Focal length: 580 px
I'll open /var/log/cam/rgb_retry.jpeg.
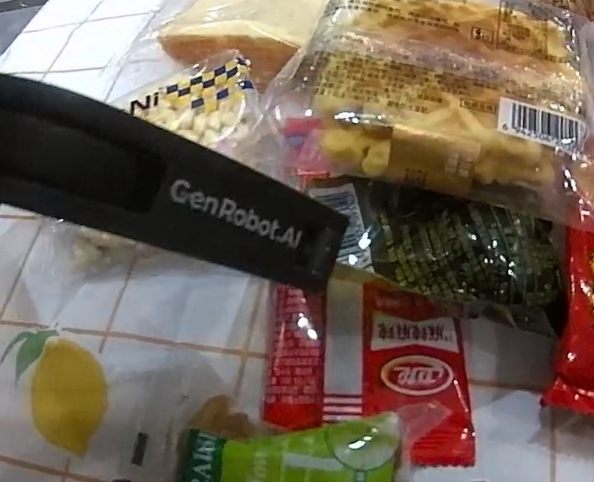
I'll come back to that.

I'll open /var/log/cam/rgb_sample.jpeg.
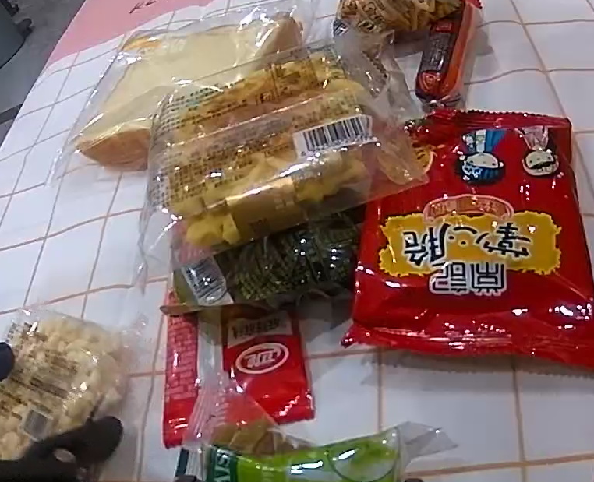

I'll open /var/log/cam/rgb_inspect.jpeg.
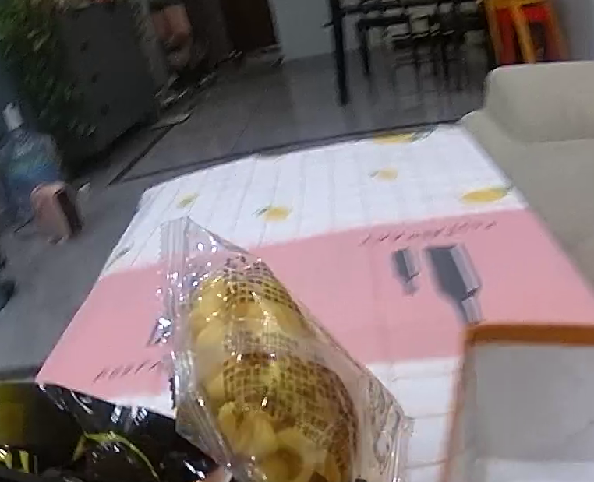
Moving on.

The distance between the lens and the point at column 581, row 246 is 61.0 cm.
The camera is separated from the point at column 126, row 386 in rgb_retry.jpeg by 17.5 cm.
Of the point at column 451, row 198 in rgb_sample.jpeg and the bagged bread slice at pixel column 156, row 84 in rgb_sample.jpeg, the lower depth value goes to the point at column 451, row 198 in rgb_sample.jpeg.
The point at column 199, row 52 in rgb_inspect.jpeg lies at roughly 544.6 cm from the camera.
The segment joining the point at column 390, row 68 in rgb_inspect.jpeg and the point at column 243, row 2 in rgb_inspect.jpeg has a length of 206.7 cm.
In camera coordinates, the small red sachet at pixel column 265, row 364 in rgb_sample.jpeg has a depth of 21.8 cm.
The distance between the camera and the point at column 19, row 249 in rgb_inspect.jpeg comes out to 232.9 cm.
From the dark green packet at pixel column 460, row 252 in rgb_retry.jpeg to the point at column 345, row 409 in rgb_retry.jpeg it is 5.6 cm.
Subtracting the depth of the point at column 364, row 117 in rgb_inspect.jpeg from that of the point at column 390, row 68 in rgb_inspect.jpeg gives 107.9 cm.
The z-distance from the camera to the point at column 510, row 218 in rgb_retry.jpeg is 16.5 cm.
